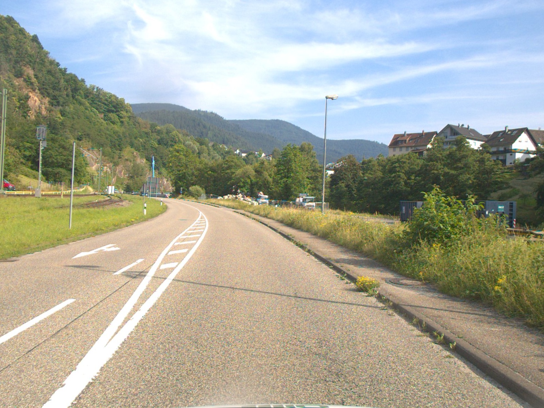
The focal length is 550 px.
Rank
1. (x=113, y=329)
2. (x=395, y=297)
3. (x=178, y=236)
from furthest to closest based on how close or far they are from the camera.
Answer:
(x=178, y=236) > (x=395, y=297) > (x=113, y=329)

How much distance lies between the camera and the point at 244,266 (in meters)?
12.8

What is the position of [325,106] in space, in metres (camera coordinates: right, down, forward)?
(3.52, -6.05, 36.04)

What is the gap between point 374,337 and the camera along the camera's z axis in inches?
252

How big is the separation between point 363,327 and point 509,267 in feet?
9.79

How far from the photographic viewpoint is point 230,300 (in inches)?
337

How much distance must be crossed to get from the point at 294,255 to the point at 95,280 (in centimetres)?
679

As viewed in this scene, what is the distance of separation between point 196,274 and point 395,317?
508 centimetres

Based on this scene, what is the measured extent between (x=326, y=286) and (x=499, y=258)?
3023 mm

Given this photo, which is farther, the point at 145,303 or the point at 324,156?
the point at 324,156

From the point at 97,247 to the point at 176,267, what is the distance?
6.34 m

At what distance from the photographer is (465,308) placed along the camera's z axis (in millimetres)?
7922

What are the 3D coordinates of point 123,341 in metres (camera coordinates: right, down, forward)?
(-1.63, 1.44, 5.99)

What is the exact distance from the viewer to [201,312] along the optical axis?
25.2 feet

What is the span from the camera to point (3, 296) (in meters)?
8.70

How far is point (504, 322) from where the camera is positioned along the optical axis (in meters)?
6.96

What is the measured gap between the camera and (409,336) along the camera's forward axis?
21.3 ft

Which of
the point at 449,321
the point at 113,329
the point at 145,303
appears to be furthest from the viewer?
the point at 145,303

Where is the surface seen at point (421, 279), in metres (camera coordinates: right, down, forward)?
(2.93, 1.41, 10.87)

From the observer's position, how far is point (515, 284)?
25.3ft

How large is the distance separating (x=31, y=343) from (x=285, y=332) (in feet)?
9.34
